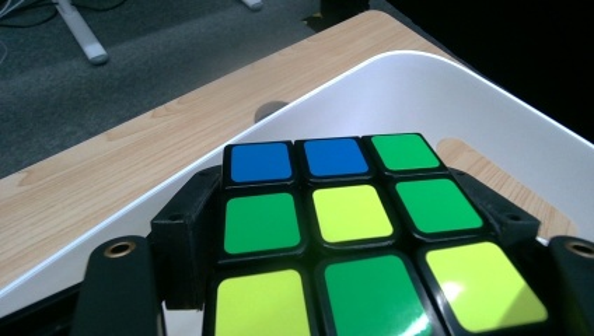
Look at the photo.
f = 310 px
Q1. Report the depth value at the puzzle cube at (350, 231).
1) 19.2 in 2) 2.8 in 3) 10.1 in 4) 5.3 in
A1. 2

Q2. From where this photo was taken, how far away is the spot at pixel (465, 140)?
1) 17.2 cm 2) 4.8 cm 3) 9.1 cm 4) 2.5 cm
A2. 1

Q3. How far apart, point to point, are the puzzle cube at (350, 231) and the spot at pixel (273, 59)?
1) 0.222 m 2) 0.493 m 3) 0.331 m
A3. 3

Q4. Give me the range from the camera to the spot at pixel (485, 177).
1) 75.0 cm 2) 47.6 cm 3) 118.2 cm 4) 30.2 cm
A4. 4

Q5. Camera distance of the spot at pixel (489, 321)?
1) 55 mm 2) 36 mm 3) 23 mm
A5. 1

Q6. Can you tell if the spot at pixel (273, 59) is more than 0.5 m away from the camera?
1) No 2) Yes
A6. 1

